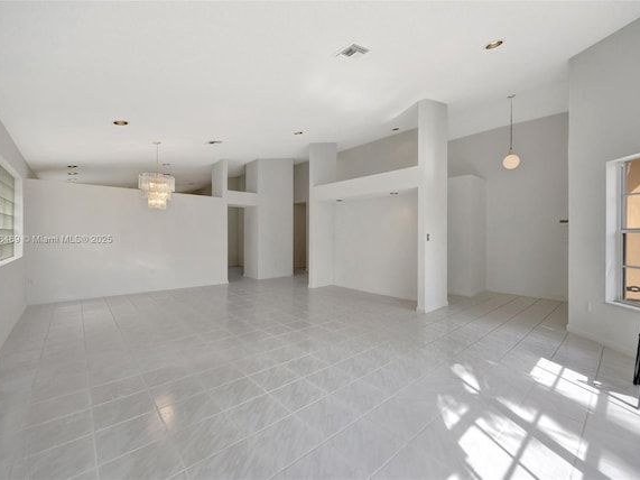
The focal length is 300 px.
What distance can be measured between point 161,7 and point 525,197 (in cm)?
666

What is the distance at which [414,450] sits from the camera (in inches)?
70.4

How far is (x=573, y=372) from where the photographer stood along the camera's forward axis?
2749 mm

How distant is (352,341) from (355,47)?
328 centimetres

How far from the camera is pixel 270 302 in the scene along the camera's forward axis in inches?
227

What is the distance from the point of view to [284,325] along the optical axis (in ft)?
14.1

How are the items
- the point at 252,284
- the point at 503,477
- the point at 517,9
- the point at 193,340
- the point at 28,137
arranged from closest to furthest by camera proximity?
the point at 503,477 → the point at 517,9 → the point at 193,340 → the point at 28,137 → the point at 252,284

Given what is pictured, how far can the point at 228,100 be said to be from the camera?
14.2 feet

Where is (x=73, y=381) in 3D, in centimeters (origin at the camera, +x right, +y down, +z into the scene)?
(-219, 126, 274)

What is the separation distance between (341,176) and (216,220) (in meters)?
3.60

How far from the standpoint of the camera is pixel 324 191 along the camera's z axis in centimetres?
682

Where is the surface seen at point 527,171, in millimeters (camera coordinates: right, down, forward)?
(4247, -1410, 6065)

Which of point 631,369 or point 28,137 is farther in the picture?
point 28,137

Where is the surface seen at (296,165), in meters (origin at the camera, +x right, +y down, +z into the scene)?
(-0.79, -2.55, 10.34)

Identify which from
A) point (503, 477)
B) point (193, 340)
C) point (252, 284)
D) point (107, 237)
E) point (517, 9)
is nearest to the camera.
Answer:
point (503, 477)

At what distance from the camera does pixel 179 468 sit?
66.4 inches

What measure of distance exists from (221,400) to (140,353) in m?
1.55

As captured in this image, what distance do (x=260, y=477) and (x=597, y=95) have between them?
4972 millimetres

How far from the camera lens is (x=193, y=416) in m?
2.17

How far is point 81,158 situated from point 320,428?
818 cm

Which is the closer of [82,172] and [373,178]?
[373,178]

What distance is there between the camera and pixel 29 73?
127 inches

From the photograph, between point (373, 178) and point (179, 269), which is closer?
point (373, 178)
